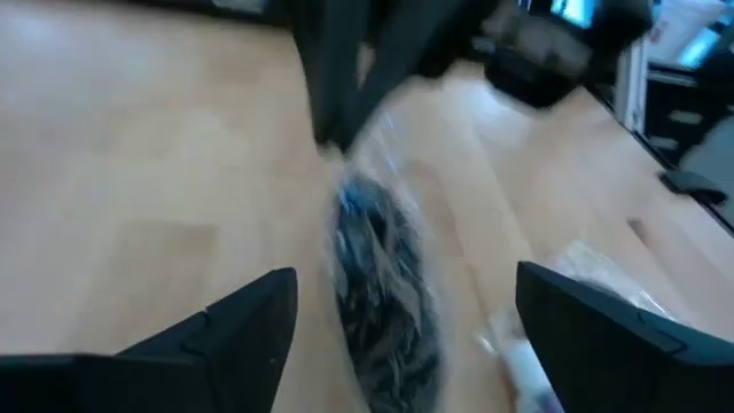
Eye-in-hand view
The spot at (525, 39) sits 139 millimetres from the camera.
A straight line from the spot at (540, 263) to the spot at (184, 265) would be 205 millimetres long.
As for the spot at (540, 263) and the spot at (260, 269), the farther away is the spot at (540, 263).
